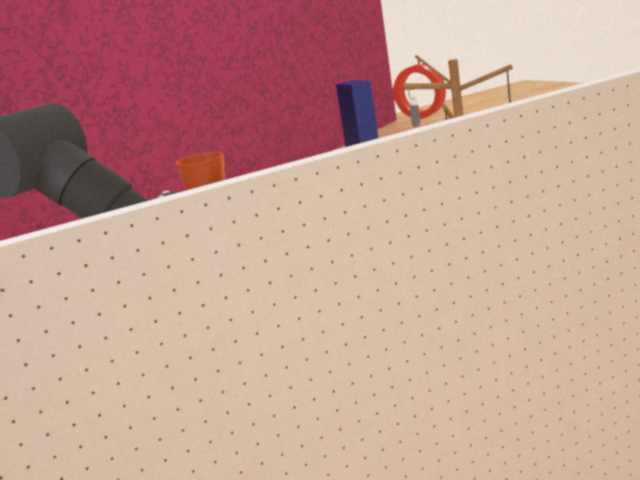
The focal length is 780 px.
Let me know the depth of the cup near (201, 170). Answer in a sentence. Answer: In camera coordinates, the cup near (201, 170) has a depth of 1.34 m.
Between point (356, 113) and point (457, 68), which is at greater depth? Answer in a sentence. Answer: Ranking point (356, 113) and point (457, 68) by depth, the farther comes out as point (356, 113).
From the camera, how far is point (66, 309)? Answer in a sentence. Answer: Measured from the camera, point (66, 309) is 0.75 m away.
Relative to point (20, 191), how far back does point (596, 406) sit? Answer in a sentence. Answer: Subtracting the depth of point (20, 191) from that of point (596, 406) gives 0.24 m.
